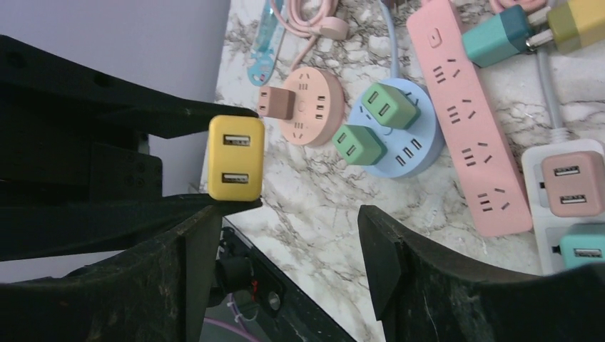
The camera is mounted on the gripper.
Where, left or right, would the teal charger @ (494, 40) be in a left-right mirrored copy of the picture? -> left
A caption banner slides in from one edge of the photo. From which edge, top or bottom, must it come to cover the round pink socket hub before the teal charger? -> bottom
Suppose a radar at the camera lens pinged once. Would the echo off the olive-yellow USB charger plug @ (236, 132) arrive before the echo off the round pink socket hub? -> yes
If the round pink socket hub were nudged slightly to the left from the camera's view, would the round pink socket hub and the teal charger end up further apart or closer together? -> further apart
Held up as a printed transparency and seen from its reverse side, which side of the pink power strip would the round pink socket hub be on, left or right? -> right
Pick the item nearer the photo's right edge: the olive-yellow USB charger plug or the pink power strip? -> the pink power strip
